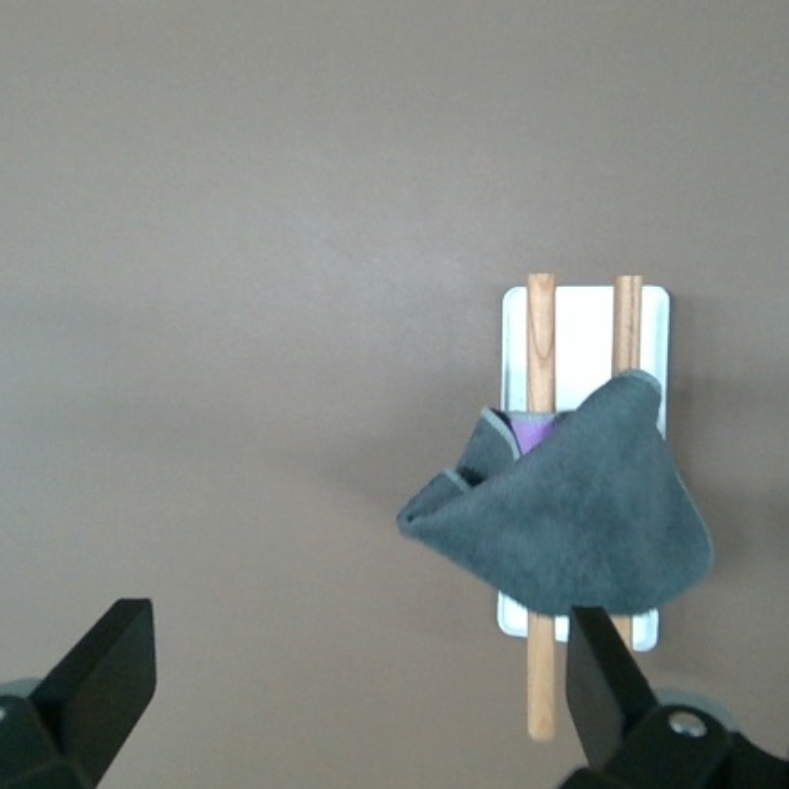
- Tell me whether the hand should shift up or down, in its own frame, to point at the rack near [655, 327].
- up
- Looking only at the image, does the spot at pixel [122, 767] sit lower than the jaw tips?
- yes
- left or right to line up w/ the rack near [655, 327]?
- right
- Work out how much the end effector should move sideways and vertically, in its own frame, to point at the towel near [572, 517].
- right: 9.2 cm, down: 2.2 cm
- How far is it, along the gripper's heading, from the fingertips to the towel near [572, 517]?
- 18.1 cm
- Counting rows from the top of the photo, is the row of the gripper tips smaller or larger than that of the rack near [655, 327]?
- larger
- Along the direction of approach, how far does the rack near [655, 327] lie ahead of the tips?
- 29.3 cm
